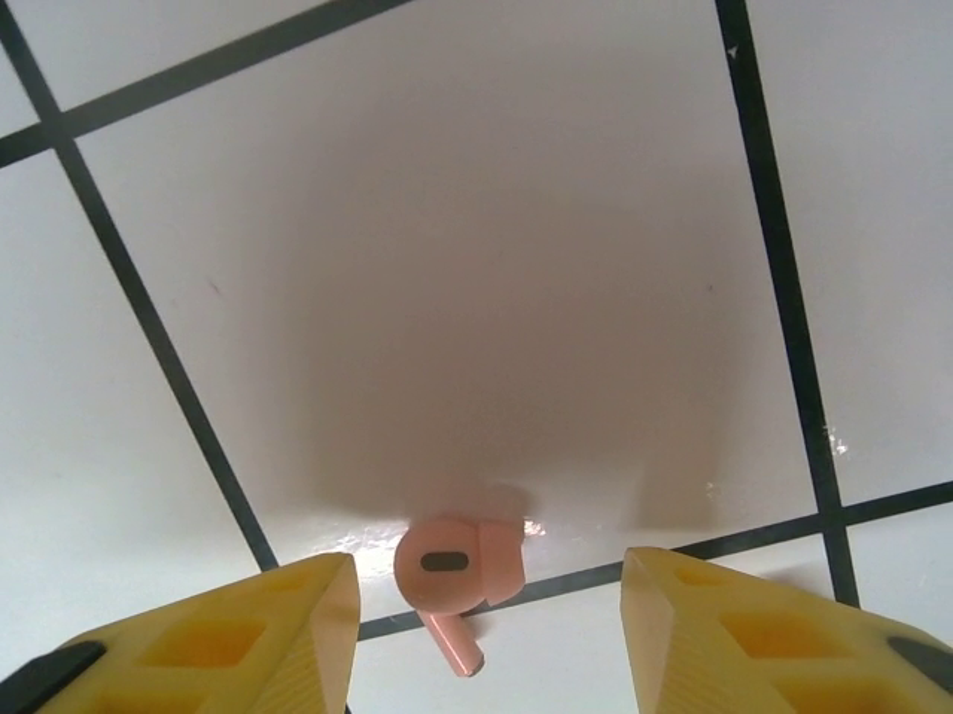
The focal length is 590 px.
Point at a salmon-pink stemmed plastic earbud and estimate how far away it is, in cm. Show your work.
Location: (454, 564)
Edge pixels: (405, 597), (510, 597)
Size in pixels = 510 − 405 = 105 px
Physical size ≈ 1.8 cm
Distance from the camera = focal length × physical size ÷ size in pixels = 590 × 1.8 ÷ 105 = 10.1 cm
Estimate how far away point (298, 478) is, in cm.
10.5
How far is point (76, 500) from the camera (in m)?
0.109
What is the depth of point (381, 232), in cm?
9.1
